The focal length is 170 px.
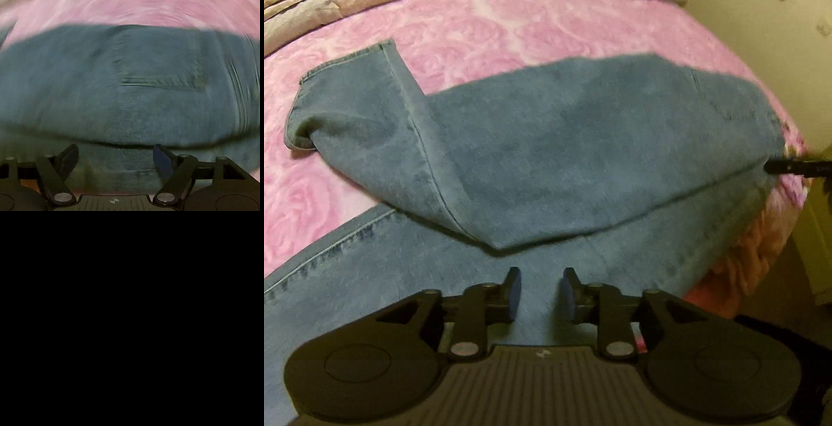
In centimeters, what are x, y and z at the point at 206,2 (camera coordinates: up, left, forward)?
(25.3, -19.7, 34.9)

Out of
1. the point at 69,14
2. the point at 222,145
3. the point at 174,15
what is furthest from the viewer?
the point at 69,14

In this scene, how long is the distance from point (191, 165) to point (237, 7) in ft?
1.48

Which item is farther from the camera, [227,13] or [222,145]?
[227,13]

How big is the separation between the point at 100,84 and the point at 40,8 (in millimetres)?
435

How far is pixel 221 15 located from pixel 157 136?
0.32 m

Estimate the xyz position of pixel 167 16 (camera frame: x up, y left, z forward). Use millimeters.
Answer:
(182, -80, 320)

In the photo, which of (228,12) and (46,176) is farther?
(228,12)

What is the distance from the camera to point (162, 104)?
195 millimetres

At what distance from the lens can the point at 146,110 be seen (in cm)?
19.4

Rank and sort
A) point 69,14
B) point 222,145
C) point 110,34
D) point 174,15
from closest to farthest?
point 222,145, point 110,34, point 174,15, point 69,14

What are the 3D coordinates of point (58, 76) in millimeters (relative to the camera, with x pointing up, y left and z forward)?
(42, 101, 232)

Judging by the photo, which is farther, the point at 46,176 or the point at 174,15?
the point at 174,15

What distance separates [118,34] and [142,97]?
11.5 cm

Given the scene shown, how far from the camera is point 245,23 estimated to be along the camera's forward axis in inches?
11.69

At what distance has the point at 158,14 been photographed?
1.073 feet

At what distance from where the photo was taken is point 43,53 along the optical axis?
10.16 inches

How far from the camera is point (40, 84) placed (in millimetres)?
230

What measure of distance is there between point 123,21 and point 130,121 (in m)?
0.23

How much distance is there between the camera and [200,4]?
34.5cm

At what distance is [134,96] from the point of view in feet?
0.66

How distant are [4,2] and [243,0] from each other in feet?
3.19

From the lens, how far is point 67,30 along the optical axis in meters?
0.27
